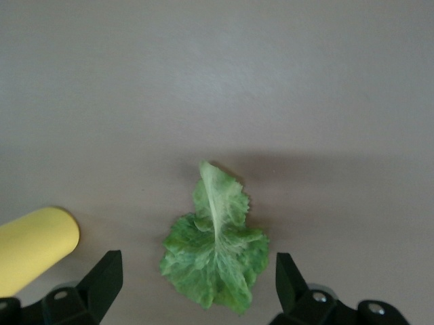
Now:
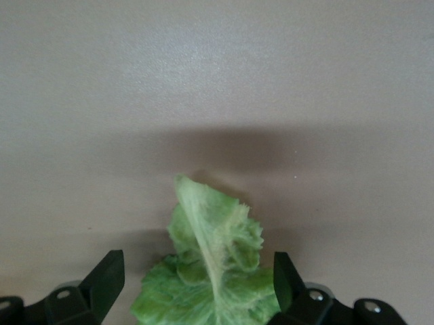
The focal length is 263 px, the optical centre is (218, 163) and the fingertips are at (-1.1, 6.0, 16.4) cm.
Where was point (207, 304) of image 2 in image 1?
[210, 244]
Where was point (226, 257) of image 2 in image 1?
[224, 214]
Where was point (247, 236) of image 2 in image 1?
[239, 203]
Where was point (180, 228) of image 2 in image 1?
[199, 194]
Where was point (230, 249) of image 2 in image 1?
[228, 210]
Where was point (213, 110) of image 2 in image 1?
[227, 125]
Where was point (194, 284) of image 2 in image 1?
[204, 230]
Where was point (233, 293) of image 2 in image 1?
[227, 238]
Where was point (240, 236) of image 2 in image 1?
[234, 202]
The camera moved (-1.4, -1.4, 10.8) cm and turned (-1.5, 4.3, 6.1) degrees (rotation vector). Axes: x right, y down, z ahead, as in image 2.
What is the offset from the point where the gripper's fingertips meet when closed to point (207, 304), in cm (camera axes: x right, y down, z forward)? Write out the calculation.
In image 1: (210, 244)
Lens distortion: small
Without the rotation = (210, 244) rotated by (1.5, -4.3, -6.1) degrees = (199, 238)
Shift in y = 238 − 304 = -66 px
Pixels from centre = 238 − 163 = 75 px
Depth = (focal length × move down − pixels from centre × move ahead) ÷ shift = (263 × (-1.4) − 75 × 10.8) ÷ (-66) = (-368.2 − 810) ÷ (-66) = -1178.2 ÷ (-66) = 17.9 cm
Right of the camera = (x − centre x) × depth ÷ focal length = (207 − 218) × 17.9 ÷ 263 = -0.7 cm
Down from the camera = (y − centre y) × depth ÷ focal length = (304 − 163) × 17.9 ÷ 263 = 9.6 cm
Offset = (right, down, depth) − fingertips = (-0.7, 9.6, 17.9) − (-1.1, 6.0, 16.4) = (0.4, 3.6, 1.5) cm
Between the fingers? no
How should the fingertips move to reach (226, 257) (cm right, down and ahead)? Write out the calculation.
In image 1: (224, 214)
Lens distortion: small
Without the rotation = (224, 214) rotated by (1.5, -4.3, -6.1) degrees = (209, 207)
Shift in y = 207 − 257 = -50 px
Pixels from centre = 207 − 163 = 44 px
Depth = (focal length × move down − pixels from centre × move ahead) ÷ shift = (263 × (-1.4) − 44 × 10.8) ÷ (-50) = (-368.2 − 475.2) ÷ (-50) = -843.4 ÷ (-50) = 16.9 cm
Right of the camera = (x − centre x) × depth ÷ focal length = (226 − 218) × 16.9 ÷ 263 = 0.5 cm
Down from the camera = (y − centre y) × depth ÷ focal length = (257 − 163) × 16.9 ÷ 263 = 6.0 cm
Offset = (right, down, depth) − fingertips = (0.5, 6.0, 16.9) − (-1.1, 6.0, 16.4) = (1.6, 0.0, 0.5) cm
Between the fingers? yes
